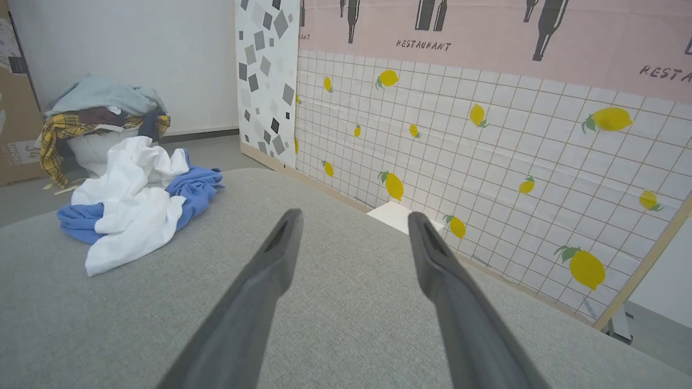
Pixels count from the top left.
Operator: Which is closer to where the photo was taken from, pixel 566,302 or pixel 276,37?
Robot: pixel 566,302
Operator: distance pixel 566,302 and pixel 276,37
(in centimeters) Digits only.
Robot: 142.7
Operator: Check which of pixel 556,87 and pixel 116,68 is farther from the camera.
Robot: pixel 116,68
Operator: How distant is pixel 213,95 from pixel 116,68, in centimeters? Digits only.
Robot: 53.1
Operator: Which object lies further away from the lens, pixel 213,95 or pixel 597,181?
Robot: pixel 213,95
